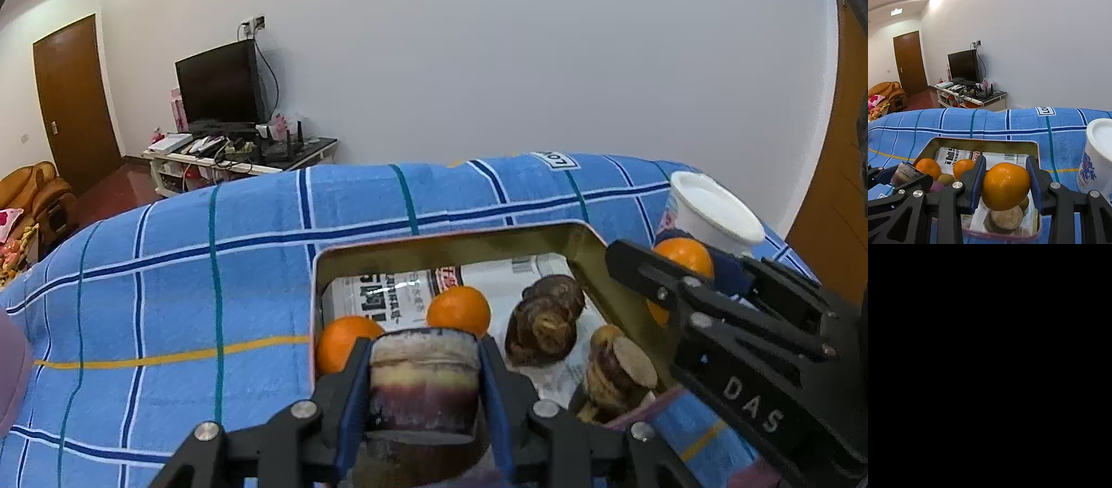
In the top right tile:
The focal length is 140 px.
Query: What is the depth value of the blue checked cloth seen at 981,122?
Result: 27.8 centimetres.
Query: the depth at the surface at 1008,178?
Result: 8.7 centimetres.
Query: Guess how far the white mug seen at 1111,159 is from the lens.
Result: 9.2 centimetres.
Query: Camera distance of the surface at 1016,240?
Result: 9.4 centimetres.
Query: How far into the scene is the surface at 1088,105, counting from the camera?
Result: 88.4 centimetres.
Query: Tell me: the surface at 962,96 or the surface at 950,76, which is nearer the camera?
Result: The surface at 962,96.
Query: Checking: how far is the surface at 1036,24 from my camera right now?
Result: 92.2 centimetres.
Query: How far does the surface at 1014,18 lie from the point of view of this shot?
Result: 103.8 centimetres.
